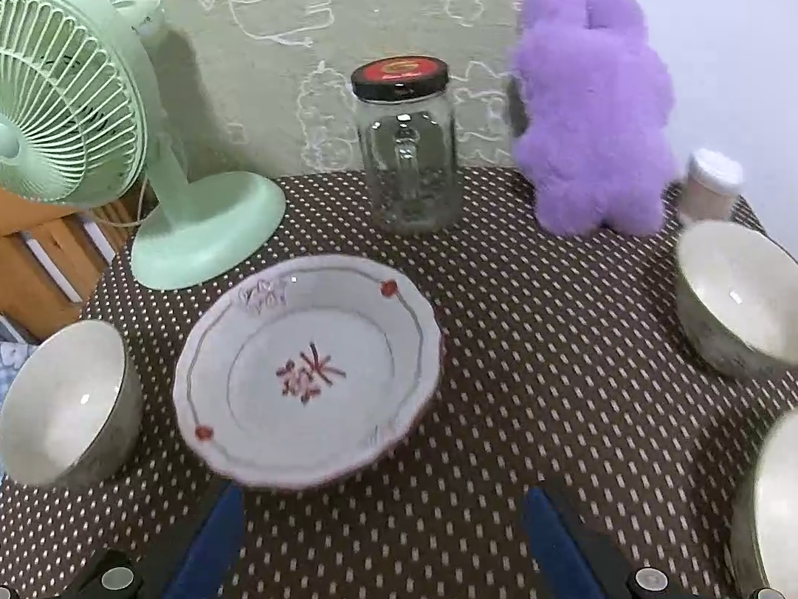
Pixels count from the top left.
Seen from the reverse side of a transparent slide of this photo, which side of the green fan is the purple plush toy on: left or right?

left

Does moving the purple plush toy to the image centre require decreasing its x-coordinate?

yes

Does the green fan fail to be nearer the lens than the purple plush toy?

no

If a function returns true when its first argument is farther from the camera, does `check(the purple plush toy, the green fan)` return true?

yes

Does the green fan lie within pixel columns 0 to width / 2?

yes

